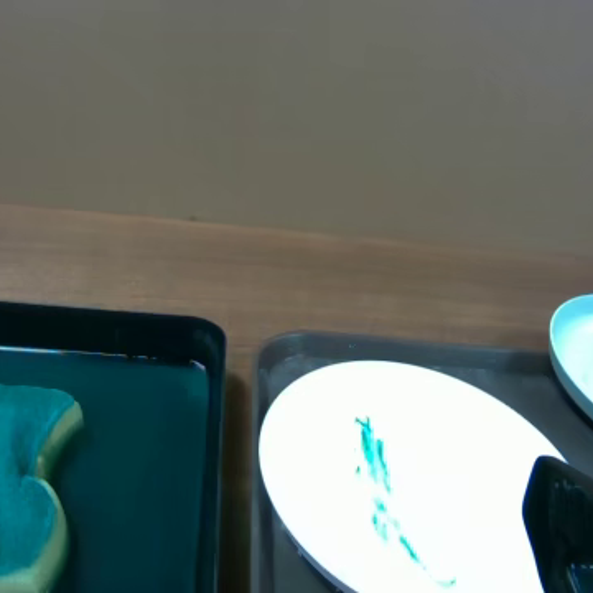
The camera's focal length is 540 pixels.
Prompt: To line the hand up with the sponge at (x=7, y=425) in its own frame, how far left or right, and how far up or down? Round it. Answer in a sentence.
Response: Shift 13cm left and 11cm down.

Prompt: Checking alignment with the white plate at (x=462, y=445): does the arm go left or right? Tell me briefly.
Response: right

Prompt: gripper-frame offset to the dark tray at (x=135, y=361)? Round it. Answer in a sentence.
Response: It's 9cm left, 13cm down and 25cm forward.

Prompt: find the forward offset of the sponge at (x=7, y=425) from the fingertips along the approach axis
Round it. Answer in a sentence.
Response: The sponge at (x=7, y=425) is 15cm ahead.

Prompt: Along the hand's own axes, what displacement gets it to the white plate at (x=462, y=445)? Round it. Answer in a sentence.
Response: Go 13cm right, 16cm down and 20cm forward.

